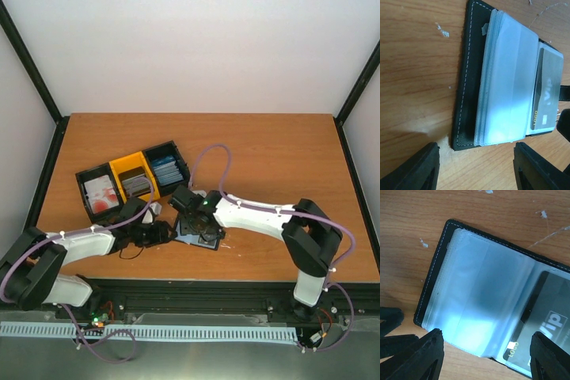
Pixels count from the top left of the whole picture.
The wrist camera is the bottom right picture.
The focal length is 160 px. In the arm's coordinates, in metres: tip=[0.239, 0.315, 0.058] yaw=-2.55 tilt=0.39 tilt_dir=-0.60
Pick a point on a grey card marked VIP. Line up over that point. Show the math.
Grey card marked VIP: pixel (565, 316)
Spot straight below the gripper: (495, 318)
Error right in the picture ≈ 0.057 m
Error up in the picture ≈ 0.003 m
Picture right, in the arm's axes = (cos(yaw), sin(yaw)) = (cos(-2.55), sin(-2.55)) = (-0.830, -0.558)
Picture up, in the arm's axes = (-sin(yaw), cos(yaw)) = (0.558, -0.830)
Move = error right * picture right + error up * picture up = 0.057 * (-0.830, -0.558) + 0.003 * (0.558, -0.830) = (-0.046, -0.034) m
New position = tip + move = (0.239, 0.315) + (-0.046, -0.034) = (0.193, 0.281) m
Distance to move = sqrt((-0.046)^2 + (-0.034)^2) = 0.057 m
Already lined up (within 0.02 m)? 0.057 >= 0.02, so no
